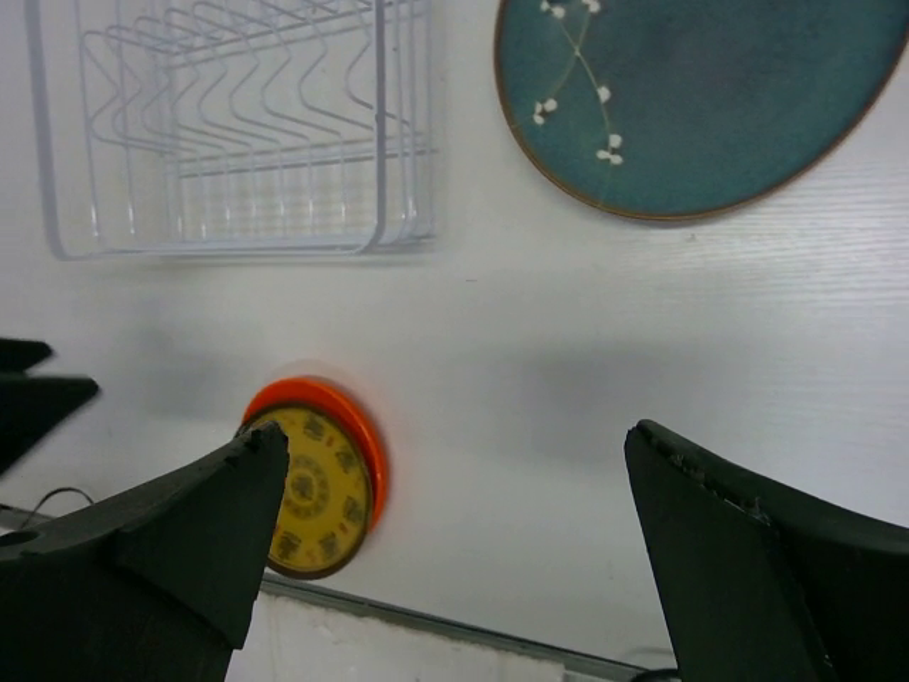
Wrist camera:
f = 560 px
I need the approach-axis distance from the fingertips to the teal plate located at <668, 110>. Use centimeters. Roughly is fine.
23
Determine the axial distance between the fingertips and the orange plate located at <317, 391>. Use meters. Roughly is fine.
0.19
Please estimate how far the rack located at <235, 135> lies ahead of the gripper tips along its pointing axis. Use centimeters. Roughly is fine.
37
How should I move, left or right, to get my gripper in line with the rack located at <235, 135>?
left
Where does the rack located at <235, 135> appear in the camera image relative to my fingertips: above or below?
above
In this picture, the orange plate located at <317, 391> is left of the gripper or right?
left
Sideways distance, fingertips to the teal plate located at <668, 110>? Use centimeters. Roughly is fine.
12 to the right
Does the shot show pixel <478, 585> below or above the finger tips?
below
